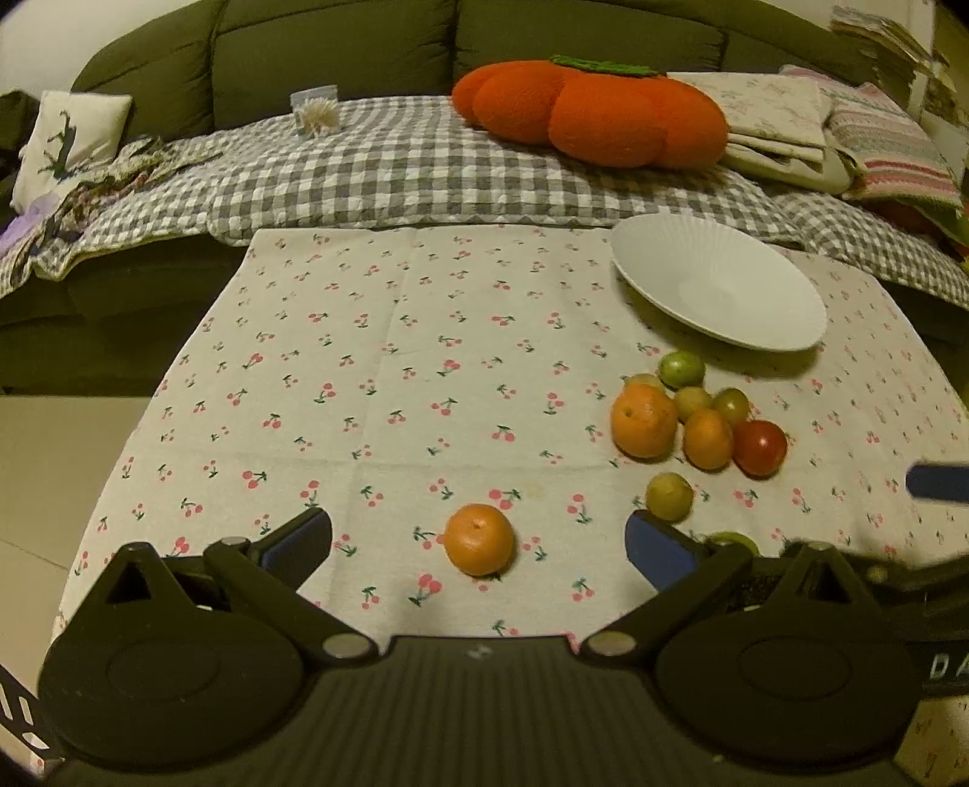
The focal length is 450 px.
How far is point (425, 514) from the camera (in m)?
0.242
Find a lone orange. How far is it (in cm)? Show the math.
Position in the image: (479, 539)
Edges: (455, 566), (505, 516)
Size in the image = √((505 − 455)² + (566 − 516)²) = 71 px
Actual size ≈ 3.5 cm
Distance from the camera = focal length × actual size / size in the image = 450 × 3.5 / 71 = 22.2 cm
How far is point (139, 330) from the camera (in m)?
0.561
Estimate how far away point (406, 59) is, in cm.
72.5
